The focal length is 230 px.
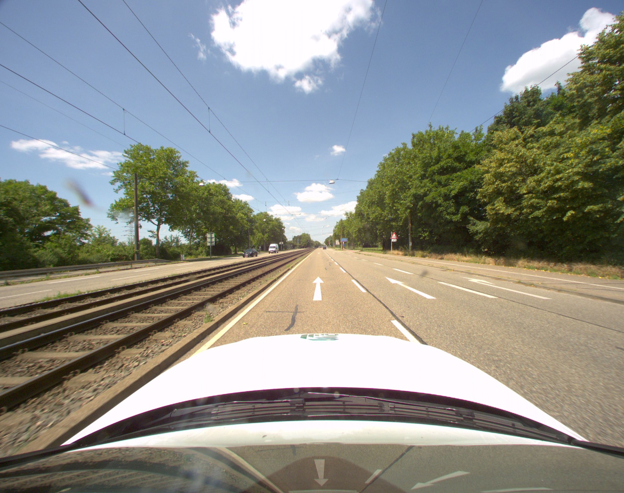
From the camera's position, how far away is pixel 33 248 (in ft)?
67.9

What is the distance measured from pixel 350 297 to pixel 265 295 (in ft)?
8.84

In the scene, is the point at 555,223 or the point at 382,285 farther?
the point at 555,223

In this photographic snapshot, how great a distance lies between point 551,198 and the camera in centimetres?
1151

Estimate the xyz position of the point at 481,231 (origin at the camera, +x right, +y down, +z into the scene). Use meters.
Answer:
(11.70, -0.92, 16.55)

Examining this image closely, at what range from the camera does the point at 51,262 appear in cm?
1971

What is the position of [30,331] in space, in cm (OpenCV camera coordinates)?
(-508, 151, 415)

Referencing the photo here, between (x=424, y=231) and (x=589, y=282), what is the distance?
910 inches

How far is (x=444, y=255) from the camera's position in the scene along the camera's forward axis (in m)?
22.8

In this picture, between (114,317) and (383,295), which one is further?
(383,295)

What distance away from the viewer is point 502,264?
14.8m

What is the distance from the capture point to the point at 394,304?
6.10 metres

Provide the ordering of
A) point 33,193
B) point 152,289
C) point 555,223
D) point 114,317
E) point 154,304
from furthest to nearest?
1. point 33,193
2. point 555,223
3. point 152,289
4. point 154,304
5. point 114,317

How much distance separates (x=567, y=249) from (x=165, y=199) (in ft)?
132

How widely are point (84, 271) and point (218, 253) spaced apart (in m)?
42.3

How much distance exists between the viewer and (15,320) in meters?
5.48

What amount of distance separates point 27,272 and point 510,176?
29445 mm

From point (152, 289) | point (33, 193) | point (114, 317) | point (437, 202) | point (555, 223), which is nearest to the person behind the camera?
point (114, 317)

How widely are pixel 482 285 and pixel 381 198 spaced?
31.8m

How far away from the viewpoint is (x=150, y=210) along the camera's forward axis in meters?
32.7

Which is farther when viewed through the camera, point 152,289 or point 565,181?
point 565,181

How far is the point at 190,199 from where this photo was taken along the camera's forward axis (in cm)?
3765

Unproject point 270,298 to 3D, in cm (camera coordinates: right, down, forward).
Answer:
(-137, 157, 694)
